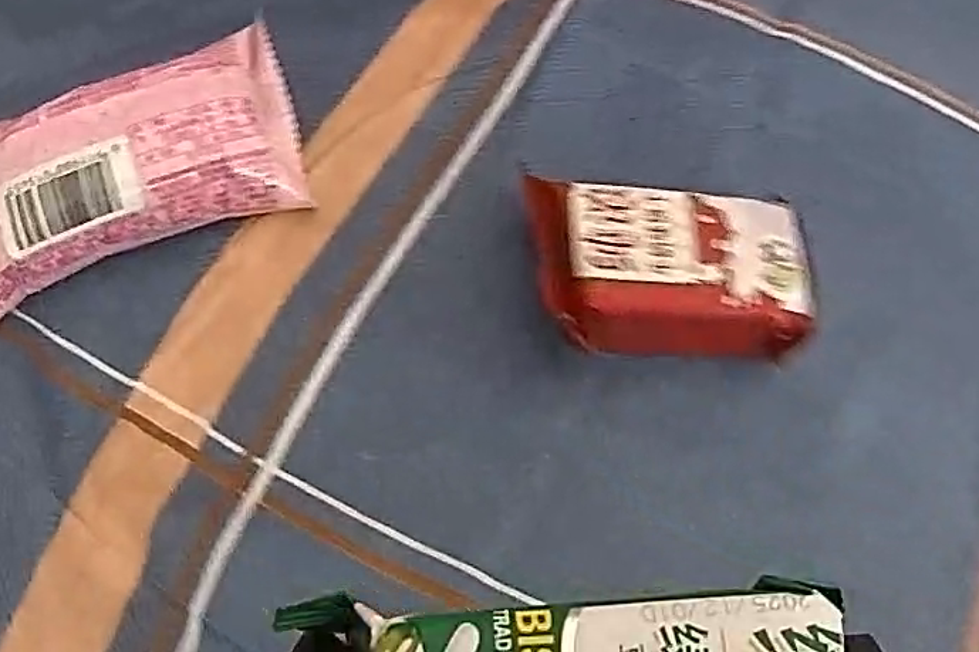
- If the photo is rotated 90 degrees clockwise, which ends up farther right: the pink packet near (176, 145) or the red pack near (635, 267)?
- The pink packet
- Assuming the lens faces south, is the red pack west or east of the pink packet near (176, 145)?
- West
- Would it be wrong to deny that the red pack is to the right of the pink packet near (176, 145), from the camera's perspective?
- Yes
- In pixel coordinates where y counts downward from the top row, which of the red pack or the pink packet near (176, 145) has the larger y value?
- The red pack
